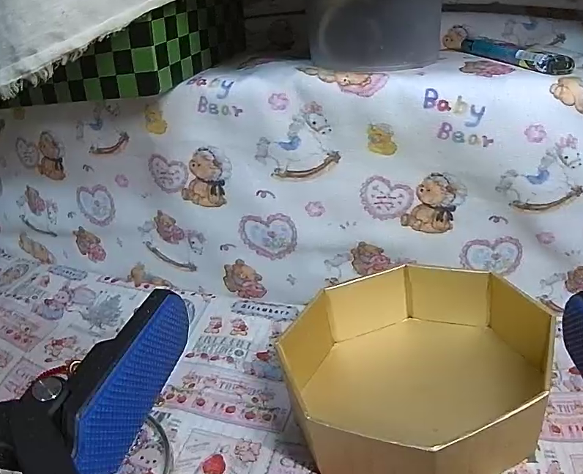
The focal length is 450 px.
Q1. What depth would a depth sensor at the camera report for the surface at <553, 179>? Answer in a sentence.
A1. Looking through the camera, the surface at <553, 179> is about 19.7 cm away.

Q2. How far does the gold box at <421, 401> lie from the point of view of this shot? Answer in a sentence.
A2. The estimated depth of the gold box at <421, 401> from the camera is 19.9 cm.

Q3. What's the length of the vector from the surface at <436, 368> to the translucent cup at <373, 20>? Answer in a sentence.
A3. The direct distance between the surface at <436, 368> and the translucent cup at <373, 20> works out to 18.3 cm.

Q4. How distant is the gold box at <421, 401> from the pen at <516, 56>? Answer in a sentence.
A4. Taking depth into account, the pen at <516, 56> and the gold box at <421, 401> are 18.8 cm apart.

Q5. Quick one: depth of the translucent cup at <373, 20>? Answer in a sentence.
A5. The camera is separated from the translucent cup at <373, 20> by 20.7 cm.

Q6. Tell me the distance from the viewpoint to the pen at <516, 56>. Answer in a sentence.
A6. The range from the camera to the pen at <516, 56> is 20.7 cm.

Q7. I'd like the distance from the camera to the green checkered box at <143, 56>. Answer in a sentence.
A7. Measured from the camera, the green checkered box at <143, 56> is 21.0 cm away.

